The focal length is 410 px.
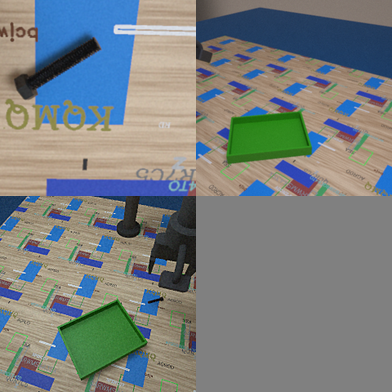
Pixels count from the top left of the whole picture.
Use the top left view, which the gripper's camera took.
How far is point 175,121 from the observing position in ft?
0.792

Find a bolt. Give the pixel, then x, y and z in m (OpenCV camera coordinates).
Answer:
(54,69), at (-0.022, -0.014, 0.209)

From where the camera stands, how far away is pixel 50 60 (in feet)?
0.710

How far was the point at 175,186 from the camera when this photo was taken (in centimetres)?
26.4

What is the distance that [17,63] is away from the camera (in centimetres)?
21.5

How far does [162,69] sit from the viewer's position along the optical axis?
225mm

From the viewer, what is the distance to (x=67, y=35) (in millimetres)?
211
